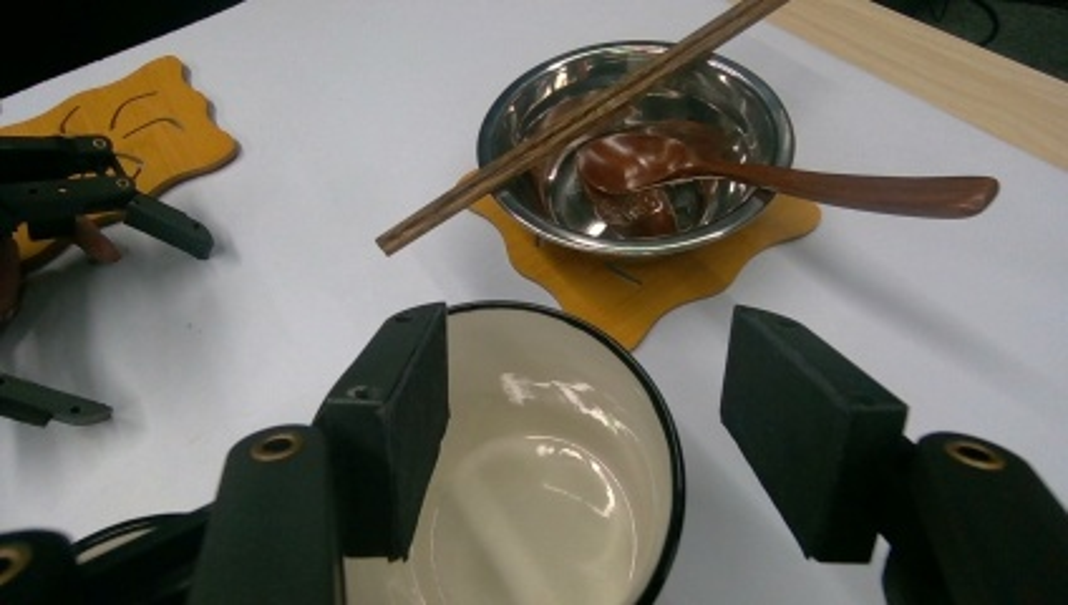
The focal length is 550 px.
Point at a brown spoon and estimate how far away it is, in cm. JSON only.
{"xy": [633, 160], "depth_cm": 27.6}
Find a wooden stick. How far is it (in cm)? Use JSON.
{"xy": [691, 51], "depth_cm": 26.0}
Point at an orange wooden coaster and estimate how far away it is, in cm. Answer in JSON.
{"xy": [620, 293], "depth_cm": 25.3}
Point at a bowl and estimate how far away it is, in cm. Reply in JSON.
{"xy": [716, 94], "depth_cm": 26.7}
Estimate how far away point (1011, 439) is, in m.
0.205
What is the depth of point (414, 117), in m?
0.344
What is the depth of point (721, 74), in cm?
26.3
